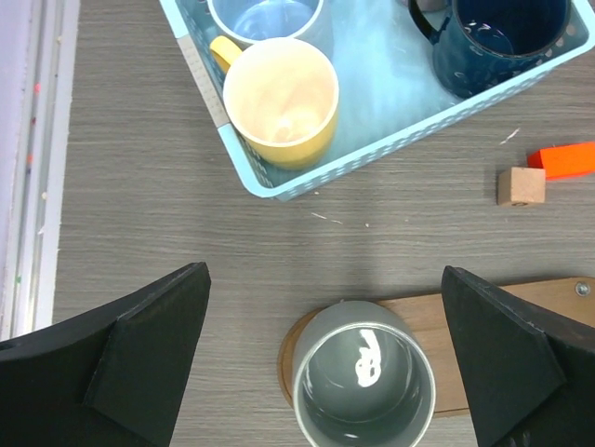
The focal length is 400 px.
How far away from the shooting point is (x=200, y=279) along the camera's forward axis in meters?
0.146

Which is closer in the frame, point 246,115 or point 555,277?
point 246,115

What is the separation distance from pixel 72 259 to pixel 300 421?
0.899 feet

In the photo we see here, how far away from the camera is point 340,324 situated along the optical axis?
25.4cm

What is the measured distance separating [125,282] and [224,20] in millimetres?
250

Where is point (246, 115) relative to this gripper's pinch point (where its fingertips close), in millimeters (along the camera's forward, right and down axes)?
(151, -46, -98)

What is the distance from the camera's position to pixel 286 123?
1.140 ft

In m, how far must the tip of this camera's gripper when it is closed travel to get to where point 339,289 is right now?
0.223

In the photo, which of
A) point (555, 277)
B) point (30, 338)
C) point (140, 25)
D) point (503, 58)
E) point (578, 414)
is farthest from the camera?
point (140, 25)

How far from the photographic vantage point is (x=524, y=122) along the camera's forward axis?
364 mm

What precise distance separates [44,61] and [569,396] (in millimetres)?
523

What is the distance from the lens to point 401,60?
0.379 meters

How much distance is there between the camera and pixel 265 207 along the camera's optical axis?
0.381 m

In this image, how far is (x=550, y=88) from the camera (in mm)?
365

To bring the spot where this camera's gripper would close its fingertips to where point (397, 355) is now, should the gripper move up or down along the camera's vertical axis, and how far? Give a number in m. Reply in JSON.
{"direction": "down", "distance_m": 0.091}

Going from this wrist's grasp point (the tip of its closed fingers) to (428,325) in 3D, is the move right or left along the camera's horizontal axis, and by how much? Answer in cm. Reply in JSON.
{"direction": "right", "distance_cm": 10.0}

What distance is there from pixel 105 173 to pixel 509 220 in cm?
38.5

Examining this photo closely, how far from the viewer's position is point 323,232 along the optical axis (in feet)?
1.222

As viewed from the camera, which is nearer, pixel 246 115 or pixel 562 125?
pixel 246 115

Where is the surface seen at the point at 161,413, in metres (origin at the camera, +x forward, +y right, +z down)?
(0.112, -0.037, 0.052)

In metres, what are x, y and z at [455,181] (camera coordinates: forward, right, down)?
(0.365, 0.148, -0.040)

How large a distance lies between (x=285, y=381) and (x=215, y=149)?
220 millimetres

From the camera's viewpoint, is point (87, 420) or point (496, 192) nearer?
point (87, 420)

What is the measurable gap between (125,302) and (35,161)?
39.3 centimetres

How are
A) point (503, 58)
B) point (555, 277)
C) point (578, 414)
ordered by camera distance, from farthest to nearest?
point (555, 277) → point (503, 58) → point (578, 414)

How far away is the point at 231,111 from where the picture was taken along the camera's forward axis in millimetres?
284

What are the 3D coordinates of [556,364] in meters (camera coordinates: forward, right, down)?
(0.071, 0.049, 0.027)
